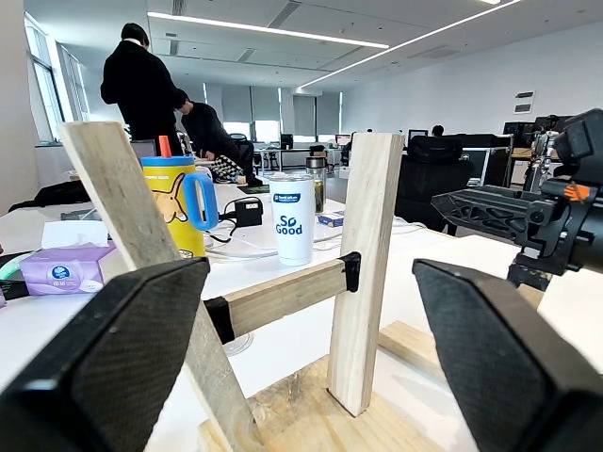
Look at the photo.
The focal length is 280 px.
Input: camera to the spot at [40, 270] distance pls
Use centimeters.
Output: 44 centimeters
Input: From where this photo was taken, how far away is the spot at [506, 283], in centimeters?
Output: 7 centimeters
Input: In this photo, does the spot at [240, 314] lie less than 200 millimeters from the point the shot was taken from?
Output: yes
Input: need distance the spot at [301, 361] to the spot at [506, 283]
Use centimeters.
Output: 28 centimeters
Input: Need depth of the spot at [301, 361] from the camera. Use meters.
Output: 0.31 meters
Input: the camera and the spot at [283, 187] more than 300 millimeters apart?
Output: yes
